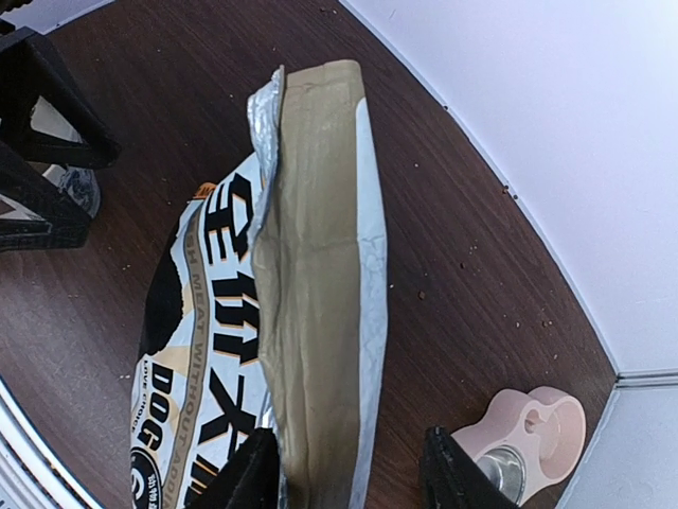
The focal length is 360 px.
Determine whether the spot at pixel (321,33) is located at a distance greater than 98 centimetres from the camera.
no

What's the distance from my viewpoint to the spot at pixel (275,325)?
Its depth is about 9.4 centimetres.

i need the depth for the spot at pixel (170,428)
That's 16.8 centimetres.

The spot at pixel (348,276) vs the spot at pixel (142,170), which is nearer the lens?
The spot at pixel (348,276), by the look of it.

the depth at the spot at pixel (134,167)?
About 34.5 centimetres.

Depth to the spot at pixel (392,374), please.
That's 39.8 centimetres.

